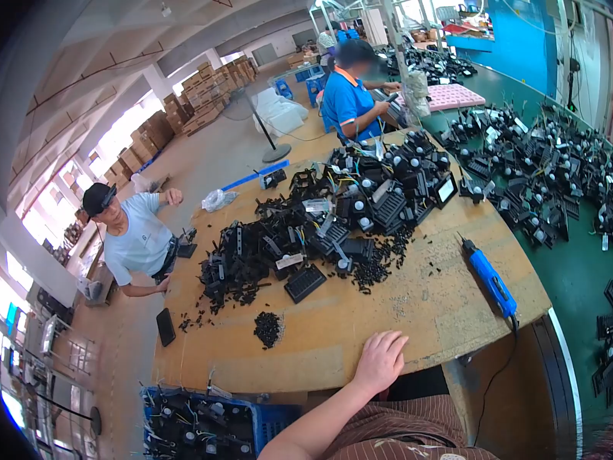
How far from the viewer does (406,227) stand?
0.641 meters

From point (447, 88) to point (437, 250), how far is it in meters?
1.323

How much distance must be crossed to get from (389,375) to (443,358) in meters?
0.128

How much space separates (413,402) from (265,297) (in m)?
0.542

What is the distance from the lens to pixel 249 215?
963mm

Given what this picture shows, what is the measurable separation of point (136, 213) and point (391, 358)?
132.1 centimetres

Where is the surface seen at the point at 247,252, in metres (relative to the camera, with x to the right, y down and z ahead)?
(-0.197, 0.074, 0.763)

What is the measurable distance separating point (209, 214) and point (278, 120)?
9.119 feet

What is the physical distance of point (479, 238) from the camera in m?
0.516

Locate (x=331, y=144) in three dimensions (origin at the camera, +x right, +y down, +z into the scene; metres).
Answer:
(0.319, -1.164, 3.053)

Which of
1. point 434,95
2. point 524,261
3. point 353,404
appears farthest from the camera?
point 434,95

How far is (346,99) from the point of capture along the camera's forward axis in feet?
3.664

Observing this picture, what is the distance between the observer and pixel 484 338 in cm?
36.6

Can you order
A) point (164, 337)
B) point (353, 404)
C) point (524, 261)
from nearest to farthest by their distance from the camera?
point (353, 404) < point (524, 261) < point (164, 337)

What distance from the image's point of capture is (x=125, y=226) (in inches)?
38.70

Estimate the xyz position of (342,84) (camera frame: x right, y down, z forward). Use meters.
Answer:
(0.182, -0.803, 1.114)

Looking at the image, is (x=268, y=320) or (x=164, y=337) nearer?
(x=268, y=320)

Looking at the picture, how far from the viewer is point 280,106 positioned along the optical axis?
3524 millimetres

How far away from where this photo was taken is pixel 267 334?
1.916 ft

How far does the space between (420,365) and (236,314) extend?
1.731 feet

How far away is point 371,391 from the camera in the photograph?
364 mm

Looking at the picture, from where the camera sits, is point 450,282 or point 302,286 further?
point 302,286

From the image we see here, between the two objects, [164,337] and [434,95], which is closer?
[164,337]
